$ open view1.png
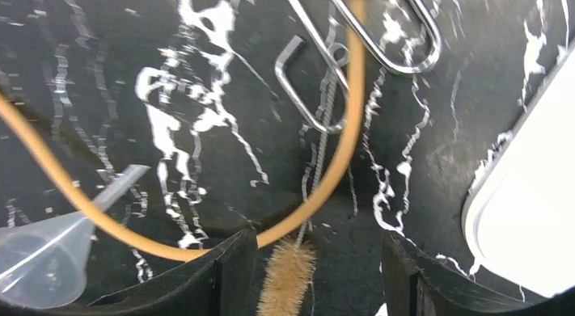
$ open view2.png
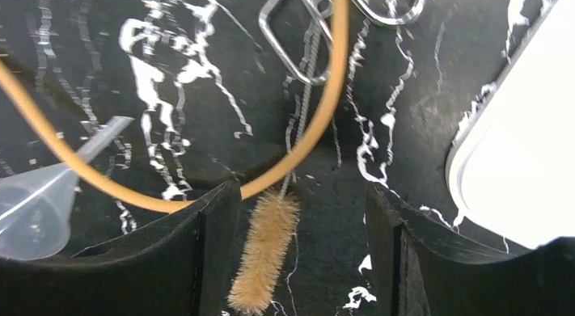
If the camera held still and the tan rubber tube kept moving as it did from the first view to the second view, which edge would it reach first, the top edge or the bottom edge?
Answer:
The top edge.
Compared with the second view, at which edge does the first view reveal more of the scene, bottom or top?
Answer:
Top.
